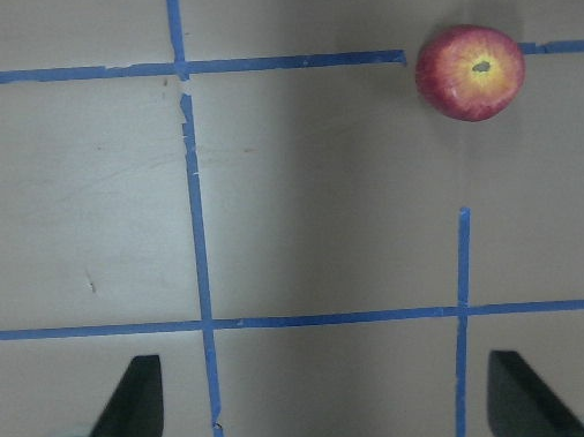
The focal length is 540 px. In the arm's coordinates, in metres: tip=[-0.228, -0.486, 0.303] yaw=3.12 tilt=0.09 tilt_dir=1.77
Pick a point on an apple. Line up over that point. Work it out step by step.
Apple: pixel (470, 67)
Going straight down, the gripper lands at: (289, 167)
Offset right in the picture ≈ 0.130 m
Offset up in the picture ≈ 0.084 m
Picture right, in the arm's axes = (cos(yaw), sin(yaw)) = (cos(3.12), sin(3.12)) = (-1.000, 0.022)
Picture up, in the arm's axes = (-sin(yaw), cos(yaw)) = (-0.022, -1.000)
Move = offset right · picture right + offset up · picture up = 0.130 · (-1.000, 0.022) + 0.084 · (-0.022, -1.000) = (-0.132, -0.081) m
New position = tip + move = (-0.228, -0.486) + (-0.132, -0.081) = (-0.360, -0.567) m
Length of the move = √((-0.132)² + (-0.081)²) = 0.155 m
Lined up before moving (within 0.02 m)? 0.155 ≥ 0.02, so no
